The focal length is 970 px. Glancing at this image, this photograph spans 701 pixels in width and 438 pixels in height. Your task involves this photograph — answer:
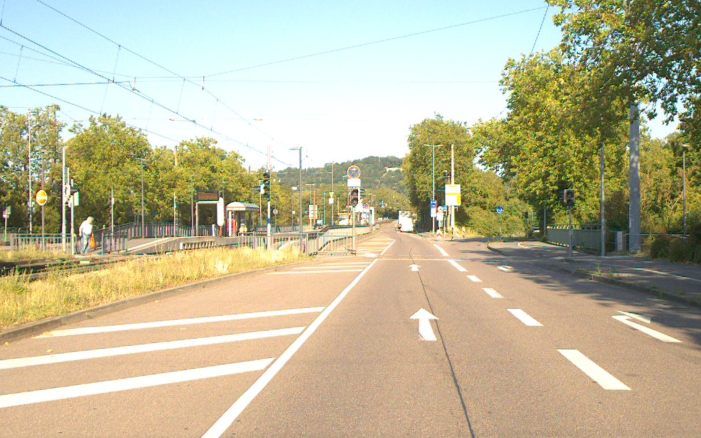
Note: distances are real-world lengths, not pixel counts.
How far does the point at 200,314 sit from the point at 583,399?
8.64 meters

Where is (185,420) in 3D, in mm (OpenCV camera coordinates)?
(-1264, 1481, 7648)

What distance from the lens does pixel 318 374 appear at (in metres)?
9.80

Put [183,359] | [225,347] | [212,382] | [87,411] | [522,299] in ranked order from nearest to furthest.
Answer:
[87,411], [212,382], [183,359], [225,347], [522,299]

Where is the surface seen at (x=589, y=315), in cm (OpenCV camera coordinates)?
(401, 155, 1601)

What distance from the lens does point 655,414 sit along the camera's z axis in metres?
7.73

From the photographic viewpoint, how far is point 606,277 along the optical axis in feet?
87.4

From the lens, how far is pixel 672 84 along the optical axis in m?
29.8

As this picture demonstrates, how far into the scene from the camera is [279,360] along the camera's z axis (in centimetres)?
1083

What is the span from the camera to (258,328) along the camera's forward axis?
1411 centimetres

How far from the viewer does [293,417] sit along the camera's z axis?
7.75 meters

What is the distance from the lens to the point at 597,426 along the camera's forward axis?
720 cm

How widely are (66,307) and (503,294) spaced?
31.2 ft

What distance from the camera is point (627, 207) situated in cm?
4479

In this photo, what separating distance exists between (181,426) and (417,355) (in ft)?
14.4

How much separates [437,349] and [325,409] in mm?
3884

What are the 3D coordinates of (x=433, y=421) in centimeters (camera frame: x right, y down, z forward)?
(64, 149, 747)

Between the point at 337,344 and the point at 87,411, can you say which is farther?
the point at 337,344

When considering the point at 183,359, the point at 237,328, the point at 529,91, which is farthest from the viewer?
the point at 529,91

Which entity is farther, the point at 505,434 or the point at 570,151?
the point at 570,151

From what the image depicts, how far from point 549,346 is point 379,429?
211 inches

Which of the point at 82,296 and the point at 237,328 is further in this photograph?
the point at 82,296

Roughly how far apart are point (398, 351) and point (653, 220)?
34.9m
